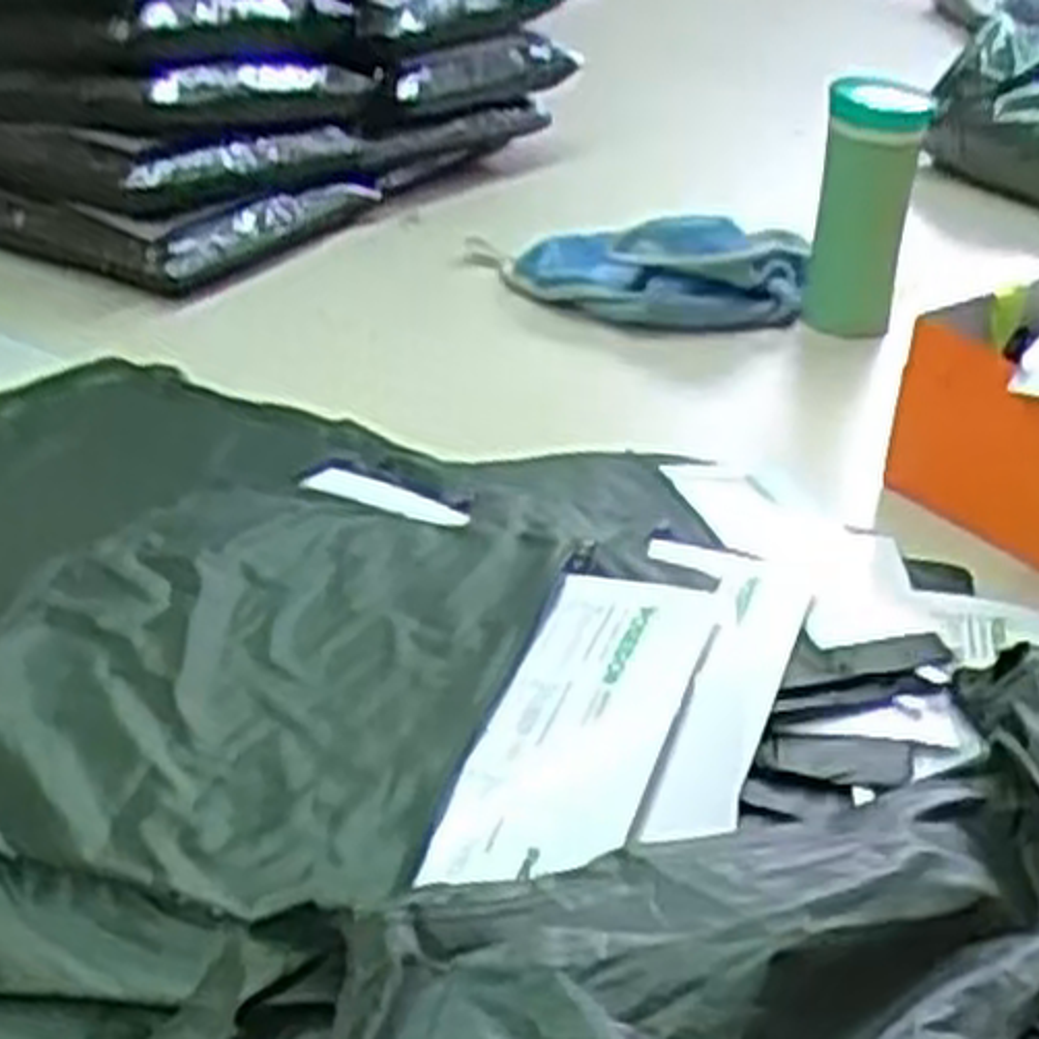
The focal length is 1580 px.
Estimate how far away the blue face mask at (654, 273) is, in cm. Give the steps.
Endpoints: (500, 273), (805, 273)
Real size ≈ 24.4 cm
Size in the image = 805 - 500 = 305 px
Distance = focal length * real size / size in the image = 1580 * 24.4 / 305 = 126.4 cm
